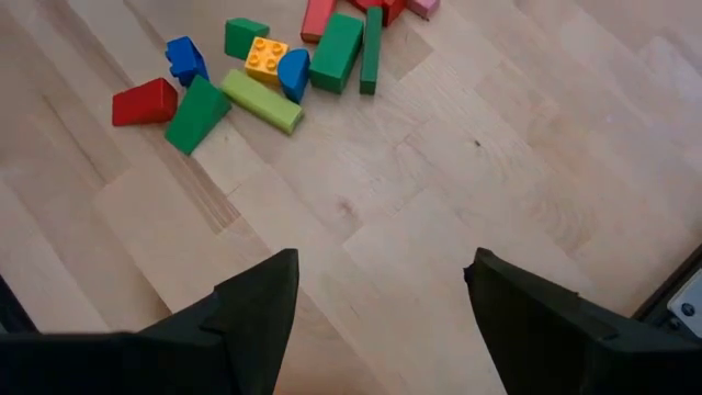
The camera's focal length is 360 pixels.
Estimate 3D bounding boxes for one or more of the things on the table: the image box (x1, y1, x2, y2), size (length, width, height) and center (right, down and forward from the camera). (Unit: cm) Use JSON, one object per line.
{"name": "blue toy brick", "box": [278, 48, 310, 103], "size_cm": [4.1, 2.3, 2.8], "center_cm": [-5.0, -10.7, 31.7]}
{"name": "red wooden block", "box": [112, 78, 178, 126], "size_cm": [6.2, 3.5, 2.3], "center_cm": [-18.4, -8.1, 31.5]}
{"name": "green rectangular block", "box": [309, 13, 363, 93], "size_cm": [6.5, 3.4, 2.9], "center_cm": [-1.1, -12.4, 31.9]}
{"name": "blue toy brick", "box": [166, 36, 210, 87], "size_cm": [3.4, 2.7, 2.7], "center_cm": [-14.7, -12.1, 32.0]}
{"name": "green rectangular block", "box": [166, 76, 231, 156], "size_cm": [6.1, 3.6, 2.0], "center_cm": [-13.6, -7.0, 31.4]}
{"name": "orange toy brick", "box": [245, 37, 288, 84], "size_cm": [3.6, 3.0, 2.4], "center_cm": [-7.5, -12.1, 32.1]}
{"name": "green rectangular block", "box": [360, 7, 383, 94], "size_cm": [7.6, 1.6, 2.3], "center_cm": [1.9, -13.2, 32.3]}
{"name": "green rectangular block", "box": [225, 18, 270, 60], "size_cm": [4.1, 2.8, 2.0], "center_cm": [-9.9, -15.0, 32.9]}

